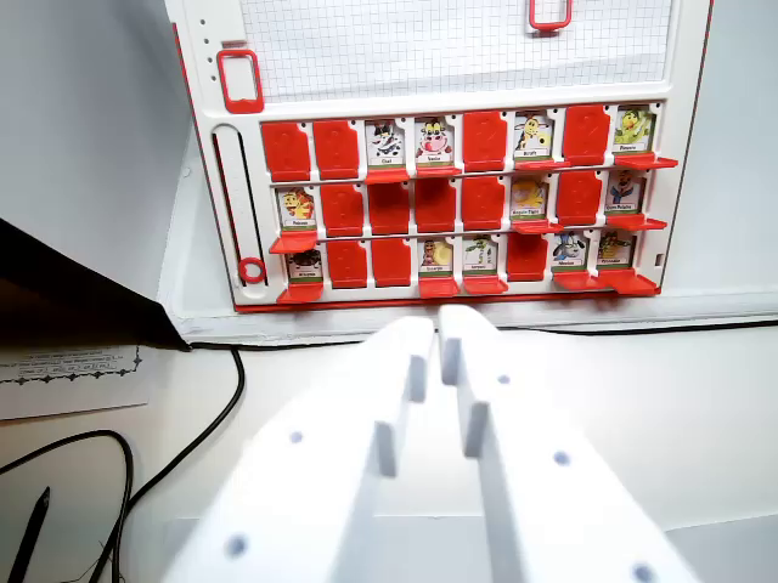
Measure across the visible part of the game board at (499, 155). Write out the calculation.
True span ≈ 30.7 cm
Endpoints: (203, 155), (683, 155)
Span in pixels = 683 − 203 = 480 px
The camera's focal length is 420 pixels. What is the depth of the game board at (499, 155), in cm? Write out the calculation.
Depth = focal length × true span ÷ span in pixels = 420 × 30.7 ÷ 480 = 26.9 cm
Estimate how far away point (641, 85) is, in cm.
25.7
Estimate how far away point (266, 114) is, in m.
0.261
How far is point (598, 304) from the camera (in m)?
0.311
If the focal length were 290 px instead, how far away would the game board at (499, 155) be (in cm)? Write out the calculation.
Depth = focal length × true span ÷ span in pixels = 290 × 30.7 ÷ 480 = 18.5 cm
